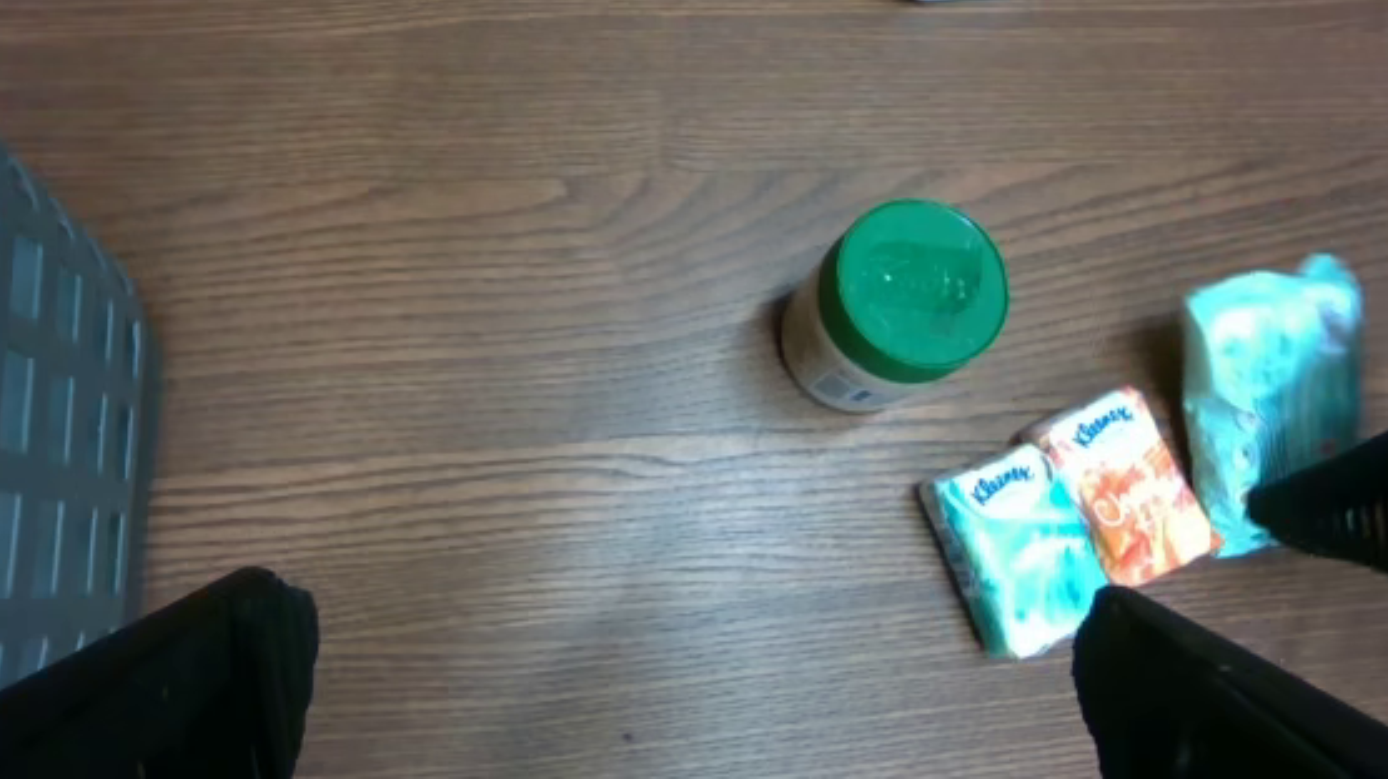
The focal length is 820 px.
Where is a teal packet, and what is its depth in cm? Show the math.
Location: (1015, 537)
Opposite edges: (983, 464), (1057, 640)
Size in pixels = sqrt((1057 - 983)^2 + (640 - 464)^2) = 191 px
Physical size ≈ 7.3 cm
Distance from the camera = focal length * physical size / size in pixels = 820 * 7.3 / 191 = 31.3 cm
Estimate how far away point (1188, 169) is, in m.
0.424
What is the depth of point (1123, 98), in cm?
43.2
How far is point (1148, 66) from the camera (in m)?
0.440
